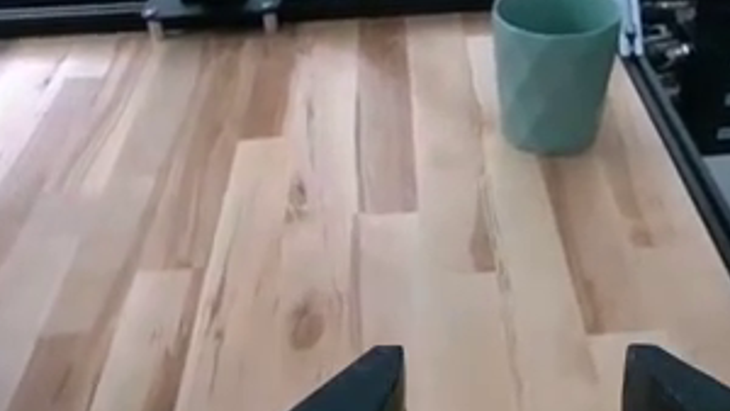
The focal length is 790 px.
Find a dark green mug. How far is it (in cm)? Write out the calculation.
Pixel: (570, 88)
Edge pixels: (497, 68), (611, 68)
Apparent span = 611 - 497 = 114 px
Real span ~ 7.8 cm
Distance from the camera = focal length * real span / apparent span = 790 * 7.8 / 114 = 54.1 cm
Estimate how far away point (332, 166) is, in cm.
57.1
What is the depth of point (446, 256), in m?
0.49
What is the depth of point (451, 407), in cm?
40.4
